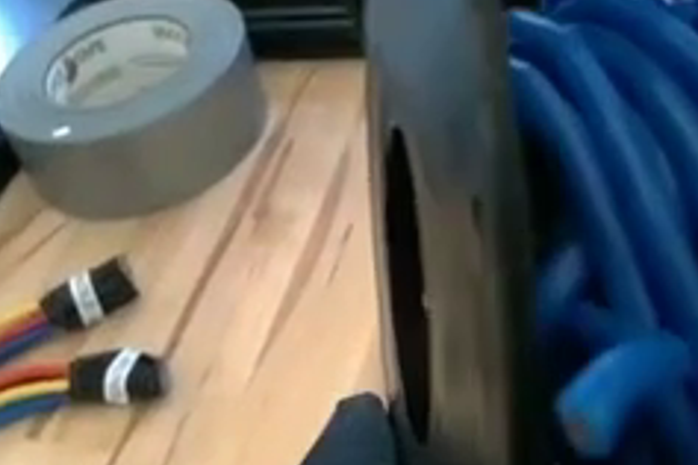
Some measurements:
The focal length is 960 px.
**will need to grip the tape roll at <128, 92>, how wide is it
A rough figure will do. Tell me briefly.**
Something like 0.12 m.

